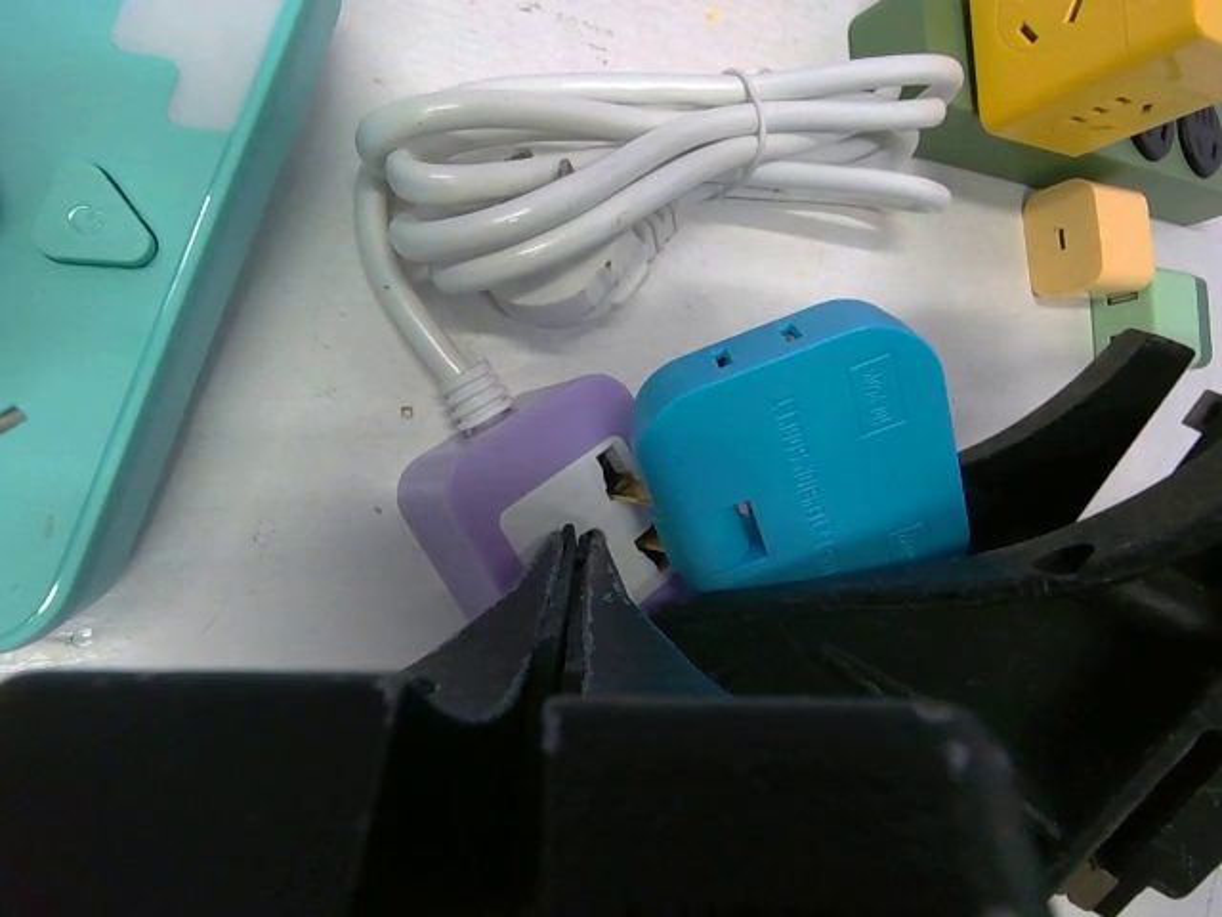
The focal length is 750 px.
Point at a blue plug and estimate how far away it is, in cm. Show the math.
Location: (795, 440)
Endpoints: (643, 469), (950, 418)
Apparent span = sqrt((950 - 643)^2 + (469 - 418)^2) = 311 px
Real span ≈ 5.4 cm
Depth = focal length * real span / apparent span = 750 * 5.4 / 311 = 13.0 cm
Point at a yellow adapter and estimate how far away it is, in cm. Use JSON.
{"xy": [1075, 75], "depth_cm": 20.6}
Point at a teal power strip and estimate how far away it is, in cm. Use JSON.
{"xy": [142, 151], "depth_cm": 10.7}
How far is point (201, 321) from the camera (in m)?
0.122
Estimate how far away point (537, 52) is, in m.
0.190
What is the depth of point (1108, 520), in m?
0.116
